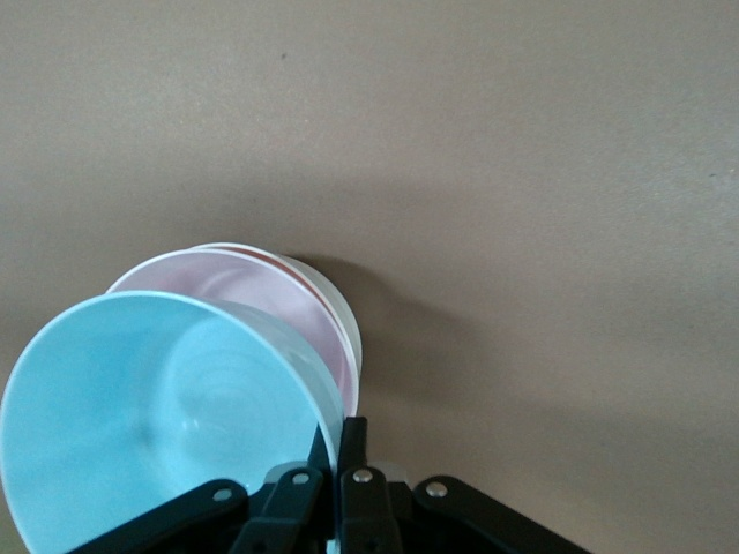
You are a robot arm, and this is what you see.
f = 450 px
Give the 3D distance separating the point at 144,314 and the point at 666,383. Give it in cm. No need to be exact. 22cm
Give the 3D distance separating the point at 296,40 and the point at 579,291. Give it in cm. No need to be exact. 18cm
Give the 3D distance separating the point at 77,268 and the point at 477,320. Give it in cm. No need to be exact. 24cm
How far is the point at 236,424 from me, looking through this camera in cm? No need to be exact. 19cm
